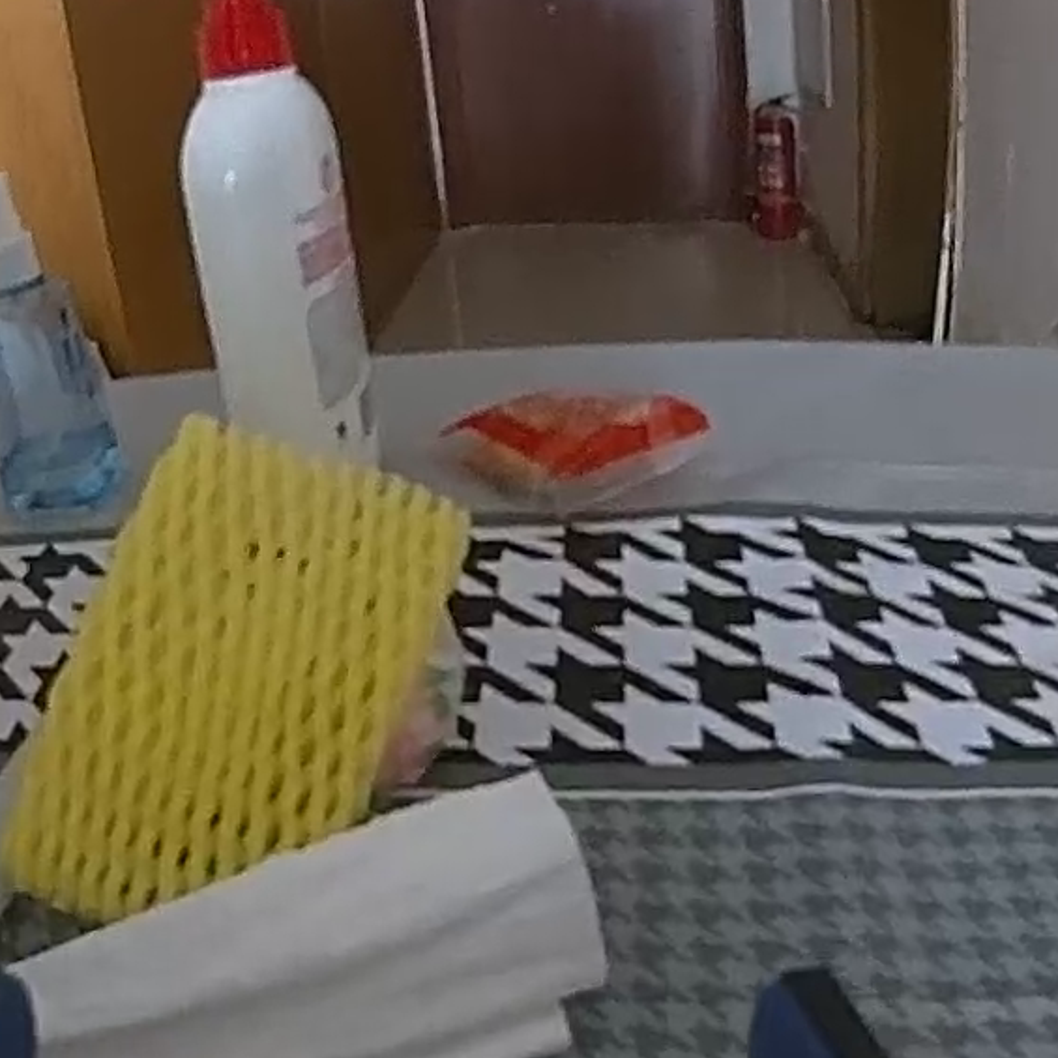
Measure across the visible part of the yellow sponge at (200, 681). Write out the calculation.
Physical size ≈ 6.8 cm
Opposite edges: (78, 633), (381, 754)
Size in the image = √((381 − 78)² + (754 − 633)²) = 326 px
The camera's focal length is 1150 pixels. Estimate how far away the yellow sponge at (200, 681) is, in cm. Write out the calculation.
Depth = focal length × physical size ÷ size in the image = 1150 × 6.8 ÷ 326 = 24.0 cm
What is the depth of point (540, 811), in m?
0.199
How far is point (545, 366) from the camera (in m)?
0.474
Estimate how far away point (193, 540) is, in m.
0.243
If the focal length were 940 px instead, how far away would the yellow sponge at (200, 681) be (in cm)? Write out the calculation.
Depth = focal length × physical size ÷ size in the image = 940 × 6.8 ÷ 326 = 19.6 cm
